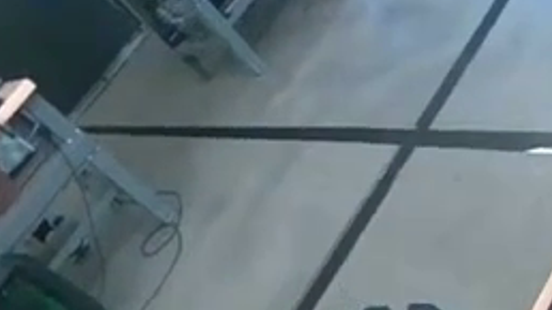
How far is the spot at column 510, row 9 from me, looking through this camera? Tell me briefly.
The estimated depth of the spot at column 510, row 9 from the camera is 255.4 cm.
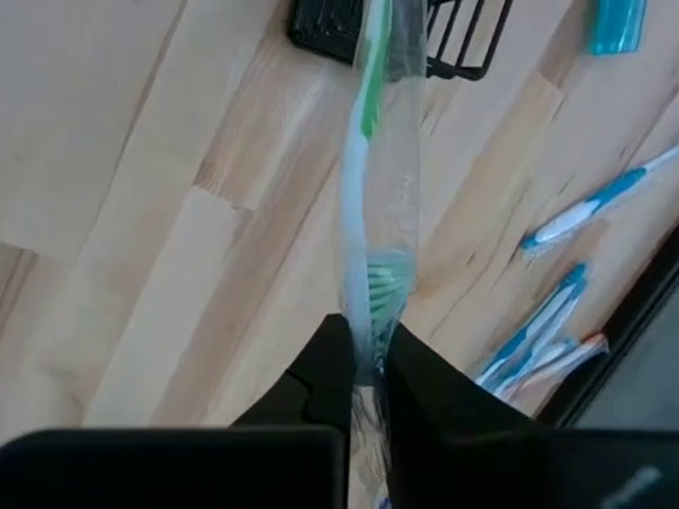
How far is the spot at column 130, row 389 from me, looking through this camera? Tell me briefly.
The estimated depth of the spot at column 130, row 389 from the camera is 32.3 cm.
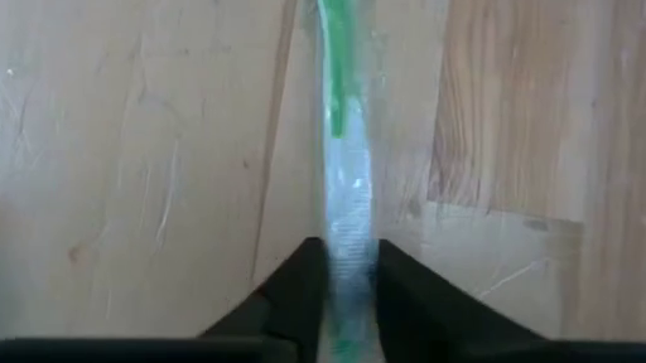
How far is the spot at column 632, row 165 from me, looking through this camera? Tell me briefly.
The estimated depth of the spot at column 632, row 165 from the camera is 10.9 cm.
